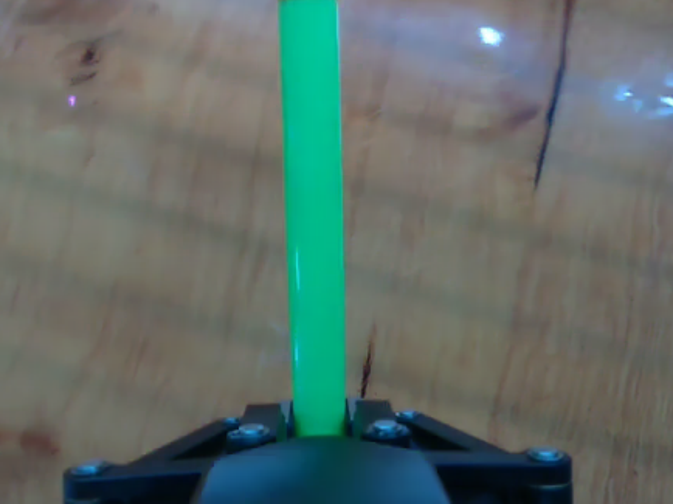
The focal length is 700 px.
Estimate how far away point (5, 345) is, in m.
0.324
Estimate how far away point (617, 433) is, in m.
0.306
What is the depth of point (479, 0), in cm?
35.3
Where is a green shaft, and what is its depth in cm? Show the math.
Location: (310, 13)
Opposite edges: (285, 215), (341, 214)
Size in the image = sqrt((341 - 285)**2 + (215 - 214)**2) = 56 px
True size ~ 1.2 cm
Depth = focal length * true size / size in the image = 700 * 1.2 / 56 = 15.0 cm
